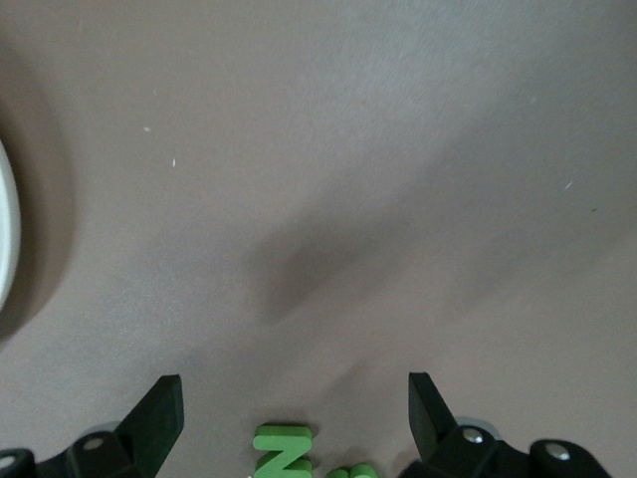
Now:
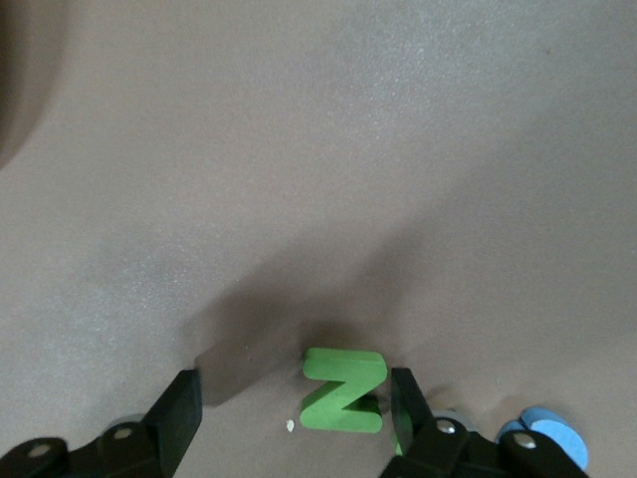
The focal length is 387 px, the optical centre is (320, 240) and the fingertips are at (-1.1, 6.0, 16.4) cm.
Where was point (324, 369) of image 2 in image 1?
[268, 442]
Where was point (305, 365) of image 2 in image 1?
[254, 440]
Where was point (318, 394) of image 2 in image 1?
[265, 459]
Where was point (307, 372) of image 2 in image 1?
[256, 445]
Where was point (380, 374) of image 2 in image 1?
[307, 446]
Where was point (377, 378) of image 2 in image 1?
[304, 448]
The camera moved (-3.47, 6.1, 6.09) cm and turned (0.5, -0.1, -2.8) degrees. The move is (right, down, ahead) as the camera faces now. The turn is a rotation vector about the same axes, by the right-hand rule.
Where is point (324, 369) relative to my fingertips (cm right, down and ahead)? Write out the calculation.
Match in image 1: (268, 442)
Lens distortion: small
With the camera's turn undone = (268, 442) rotated by (-0.5, 0.1, 2.8) degrees = (259, 443)
Parallax in y = 443 - 369 = 74 px
Pixels from centre = 443 - 240 = 203 px
Depth = (focal length * move down - pixels from centre * move ahead) / parallax = (387 * 6.1 - 203 * 6.09) / 74 = (2360.7 - 1236.27) / 74 = 1124.43 / 74 = 15.2 cm
Right of the camera = (x - centre x) * depth / focal length = (324 - 320) * 15.2 / 387 = 0.2 cm
Down from the camera = (y - centre y) * depth / focal length = (369 - 240) * 15.2 / 387 = 5.1 cm
Offset = (right, down, depth) - fingertips = (0.2, 5.1, 15.2) - (-1.1, 6.0, 16.4) = (1.3, -0.9, -1.2) cm
Between the fingers? maybe
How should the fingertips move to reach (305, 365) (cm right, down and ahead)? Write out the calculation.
Match in image 1: (254, 440)
Lens distortion: small
With the camera's turn undone = (254, 440) rotated by (-0.5, 0.1, 2.8) degrees = (245, 441)
Parallax in y = 441 - 365 = 76 px
Pixels from centre = 441 - 240 = 201 px
Depth = (focal length * move down - pixels from centre * move ahead) / parallax = (387 * 6.1 - 201 * 6.09) / 76 = (2360.7 - 1224.09) / 76 = 1136.61 / 76 = 15.0 cm
Right of the camera = (x - centre x) * depth / focal length = (305 - 320) * 15.0 / 387 = -0.6 cm
Down from the camera = (y - centre y) * depth / focal length = (365 - 240) * 15.0 / 387 = 4.8 cm
Offset = (right, down, depth) - fingertips = (-0.6, 4.8, 15.0) - (-1.1, 6.0, 16.4) = (0.5, -1.2, -1.4) cm
Between the fingers? maybe
